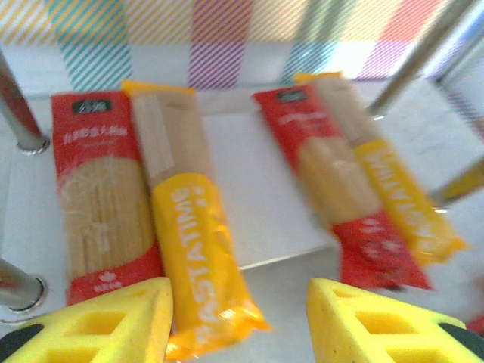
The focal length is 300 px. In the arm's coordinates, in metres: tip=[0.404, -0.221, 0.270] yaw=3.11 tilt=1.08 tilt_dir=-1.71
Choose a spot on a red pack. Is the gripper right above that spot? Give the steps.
Red pack: pixel (99, 190)
Going straight down, the gripper lands at: (196, 349)
Error right in the image ≈ -0.096 m
Error up in the image ≈ 0.123 m
Image right, in the arm's axes = (cos(yaw), sin(yaw)) = (cos(3.11), sin(3.11)) = (-1.000, 0.032)
Image up, in the arm's axes = (-sin(yaw), cos(yaw)) = (-0.032, -1.000)
Move = error right × image right + error up × image up = -0.096 × (-1.000, 0.032) + 0.123 × (-0.032, -1.000) = (0.092, -0.126) m
New position = tip + move = (0.404, -0.221) + (0.092, -0.126) = (0.496, -0.347) m
Length of the move = √(0.092² + (-0.126)²) = 0.156 m
Lined up (within 0.02 m)? 0.156 ≥ 0.02, so no
